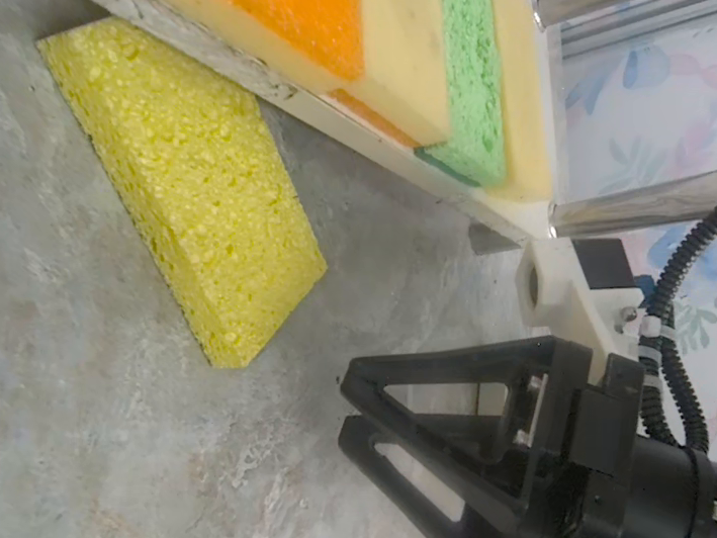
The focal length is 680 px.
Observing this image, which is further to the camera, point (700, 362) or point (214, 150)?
point (700, 362)

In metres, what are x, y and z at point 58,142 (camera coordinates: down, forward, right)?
(-0.037, 0.237, -0.094)

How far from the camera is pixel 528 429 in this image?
0.758 ft

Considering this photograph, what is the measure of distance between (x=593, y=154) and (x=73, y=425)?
816mm

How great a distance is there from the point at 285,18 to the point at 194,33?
2.6 cm

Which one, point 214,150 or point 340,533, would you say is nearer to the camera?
point 214,150

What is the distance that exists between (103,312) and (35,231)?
0.032 meters

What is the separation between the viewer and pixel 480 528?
0.264 m

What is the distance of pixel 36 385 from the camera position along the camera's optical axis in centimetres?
21.6

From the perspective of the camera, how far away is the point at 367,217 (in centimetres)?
39.5

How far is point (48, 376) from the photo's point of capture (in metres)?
0.220

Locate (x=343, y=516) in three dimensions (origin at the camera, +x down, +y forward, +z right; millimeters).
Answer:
(117, 335, -6)

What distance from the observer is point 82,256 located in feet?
0.776

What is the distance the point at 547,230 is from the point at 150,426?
0.323 metres

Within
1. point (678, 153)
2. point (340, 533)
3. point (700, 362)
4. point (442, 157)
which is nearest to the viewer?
point (442, 157)

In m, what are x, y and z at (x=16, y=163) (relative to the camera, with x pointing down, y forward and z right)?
(-0.029, 0.223, -0.101)

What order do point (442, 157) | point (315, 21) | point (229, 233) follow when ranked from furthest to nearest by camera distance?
1. point (442, 157)
2. point (229, 233)
3. point (315, 21)

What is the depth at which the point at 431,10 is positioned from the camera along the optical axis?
0.954ft

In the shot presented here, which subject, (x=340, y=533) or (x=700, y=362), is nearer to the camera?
(x=340, y=533)

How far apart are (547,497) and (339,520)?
14.0cm

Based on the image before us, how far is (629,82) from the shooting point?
2.950 feet

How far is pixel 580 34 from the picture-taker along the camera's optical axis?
0.924 m

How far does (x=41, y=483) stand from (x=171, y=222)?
8.9cm
